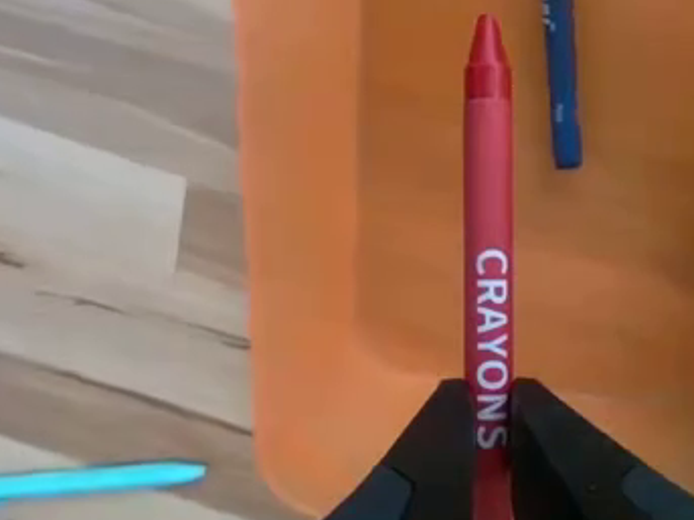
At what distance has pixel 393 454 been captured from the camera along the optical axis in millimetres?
76

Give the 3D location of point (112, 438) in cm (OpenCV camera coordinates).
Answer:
(-9.1, 7.0, 26.7)

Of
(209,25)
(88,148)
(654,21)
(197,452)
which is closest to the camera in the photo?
(654,21)

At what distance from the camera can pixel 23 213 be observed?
243mm

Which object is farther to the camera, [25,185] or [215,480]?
[215,480]

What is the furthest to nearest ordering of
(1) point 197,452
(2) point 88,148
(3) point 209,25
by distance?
(1) point 197,452 > (2) point 88,148 > (3) point 209,25

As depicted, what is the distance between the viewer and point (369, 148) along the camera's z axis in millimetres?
202

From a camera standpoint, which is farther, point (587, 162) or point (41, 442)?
point (41, 442)

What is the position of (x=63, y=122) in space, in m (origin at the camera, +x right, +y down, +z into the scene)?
(-0.090, -0.044, 0.227)

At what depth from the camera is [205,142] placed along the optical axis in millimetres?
216

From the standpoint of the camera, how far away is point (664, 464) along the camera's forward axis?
204 millimetres

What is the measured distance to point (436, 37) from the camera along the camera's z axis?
18.6cm

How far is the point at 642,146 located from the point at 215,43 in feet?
0.422

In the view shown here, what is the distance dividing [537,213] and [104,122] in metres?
0.140

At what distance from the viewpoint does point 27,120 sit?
230 mm

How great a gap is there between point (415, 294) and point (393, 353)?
23mm

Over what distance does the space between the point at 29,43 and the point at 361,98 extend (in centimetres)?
10.6

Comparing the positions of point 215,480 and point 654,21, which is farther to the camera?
point 215,480

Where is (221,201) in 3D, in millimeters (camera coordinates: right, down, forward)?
(-39, -19, 221)

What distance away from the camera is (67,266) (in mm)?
245

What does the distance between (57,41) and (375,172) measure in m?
0.106

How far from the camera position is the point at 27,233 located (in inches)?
9.65

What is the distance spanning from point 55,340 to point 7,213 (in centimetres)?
4.9
